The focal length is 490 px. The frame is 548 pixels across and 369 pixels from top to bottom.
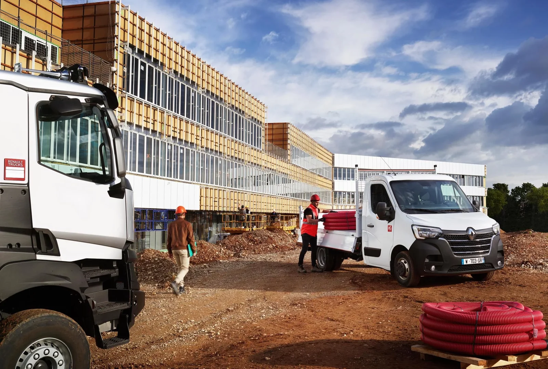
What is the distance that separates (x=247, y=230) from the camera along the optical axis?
34219 mm

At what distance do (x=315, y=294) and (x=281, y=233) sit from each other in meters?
24.7

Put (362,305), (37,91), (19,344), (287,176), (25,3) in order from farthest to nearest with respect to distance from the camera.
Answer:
1. (287,176)
2. (25,3)
3. (362,305)
4. (37,91)
5. (19,344)

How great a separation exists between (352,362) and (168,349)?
2348 mm

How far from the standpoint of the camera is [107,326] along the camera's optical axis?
508cm

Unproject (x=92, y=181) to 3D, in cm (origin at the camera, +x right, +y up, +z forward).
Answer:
(-182, 3, 493)

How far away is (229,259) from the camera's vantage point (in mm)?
20828

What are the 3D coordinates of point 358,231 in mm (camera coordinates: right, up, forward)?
(2047, -1126, 11859)

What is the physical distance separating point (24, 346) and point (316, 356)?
305 cm

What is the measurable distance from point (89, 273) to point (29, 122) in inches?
62.2

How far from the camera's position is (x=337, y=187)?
225 feet

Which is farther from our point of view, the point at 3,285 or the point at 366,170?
the point at 366,170

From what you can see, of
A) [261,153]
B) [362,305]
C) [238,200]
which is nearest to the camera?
[362,305]

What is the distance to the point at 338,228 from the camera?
12.8 metres

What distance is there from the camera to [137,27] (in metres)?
23.1

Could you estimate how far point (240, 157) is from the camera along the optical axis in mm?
36781

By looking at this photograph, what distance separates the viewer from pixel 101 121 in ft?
17.1

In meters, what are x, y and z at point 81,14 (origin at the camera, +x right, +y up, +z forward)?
(-8.65, 7.64, 22.11)

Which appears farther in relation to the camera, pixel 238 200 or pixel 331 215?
pixel 238 200

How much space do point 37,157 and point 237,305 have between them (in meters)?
5.63

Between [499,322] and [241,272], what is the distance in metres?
10.1

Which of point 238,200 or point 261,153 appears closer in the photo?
point 238,200

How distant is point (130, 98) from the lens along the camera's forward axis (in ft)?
73.2
